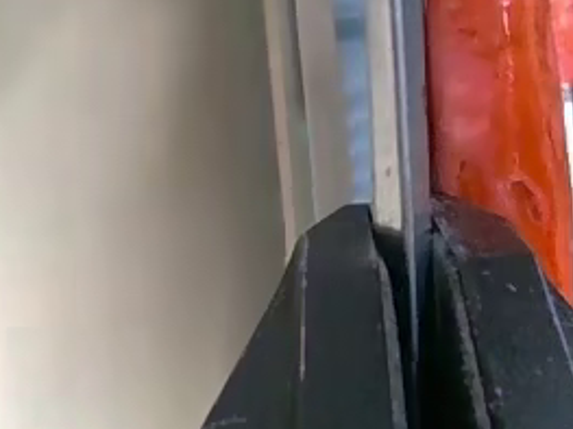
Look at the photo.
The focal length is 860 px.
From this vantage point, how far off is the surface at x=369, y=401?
64 millimetres.

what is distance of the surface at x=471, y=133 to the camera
Around 97 millimetres.

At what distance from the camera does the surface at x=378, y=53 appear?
Estimated at 89 millimetres.

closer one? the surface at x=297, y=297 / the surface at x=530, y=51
That's the surface at x=297, y=297.

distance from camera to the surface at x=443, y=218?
I'd say 87 millimetres.

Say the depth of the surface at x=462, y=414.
Depth: 65 millimetres.

